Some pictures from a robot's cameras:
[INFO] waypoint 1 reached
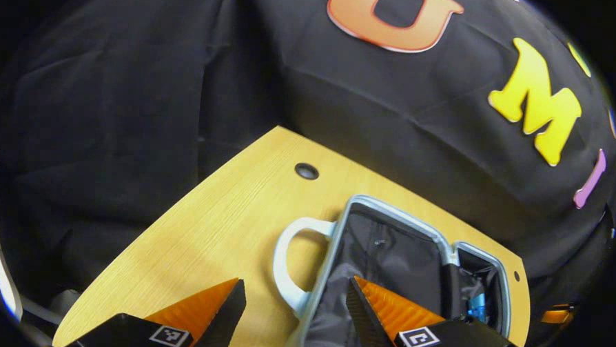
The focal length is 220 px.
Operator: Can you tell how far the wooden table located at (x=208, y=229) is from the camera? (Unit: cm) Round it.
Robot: Around 26 cm.
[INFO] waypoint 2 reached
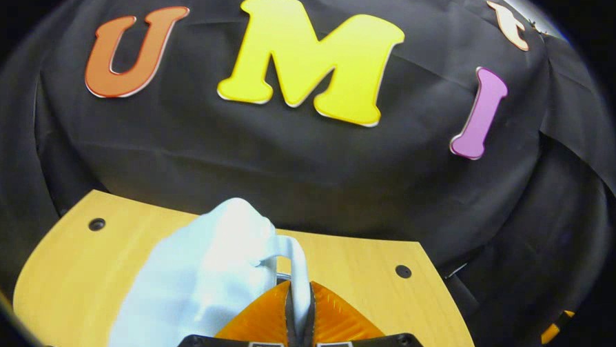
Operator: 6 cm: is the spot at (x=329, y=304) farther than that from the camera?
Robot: Yes.
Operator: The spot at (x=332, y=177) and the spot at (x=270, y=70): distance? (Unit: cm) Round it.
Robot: Around 29 cm.
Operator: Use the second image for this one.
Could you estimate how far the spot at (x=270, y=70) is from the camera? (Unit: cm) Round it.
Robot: Around 37 cm.
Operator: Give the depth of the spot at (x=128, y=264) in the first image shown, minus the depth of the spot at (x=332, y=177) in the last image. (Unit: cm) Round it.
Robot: -33 cm.
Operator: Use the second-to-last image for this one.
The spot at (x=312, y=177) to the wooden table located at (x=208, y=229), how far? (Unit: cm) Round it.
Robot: Around 24 cm.
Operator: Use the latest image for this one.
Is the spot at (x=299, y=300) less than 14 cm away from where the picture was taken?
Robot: Yes.
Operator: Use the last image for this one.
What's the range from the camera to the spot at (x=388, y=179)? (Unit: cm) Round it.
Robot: Around 51 cm.
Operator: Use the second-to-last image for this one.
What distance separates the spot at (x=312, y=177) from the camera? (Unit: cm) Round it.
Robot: Around 44 cm.
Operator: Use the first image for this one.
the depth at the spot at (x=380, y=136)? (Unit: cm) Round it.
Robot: Around 50 cm.
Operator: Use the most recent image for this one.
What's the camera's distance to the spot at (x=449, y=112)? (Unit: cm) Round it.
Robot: Around 43 cm.
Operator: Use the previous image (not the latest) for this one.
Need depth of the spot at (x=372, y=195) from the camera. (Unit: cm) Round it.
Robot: Around 48 cm.
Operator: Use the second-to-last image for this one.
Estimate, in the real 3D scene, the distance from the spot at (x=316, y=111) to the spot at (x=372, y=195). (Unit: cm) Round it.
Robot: Around 26 cm.
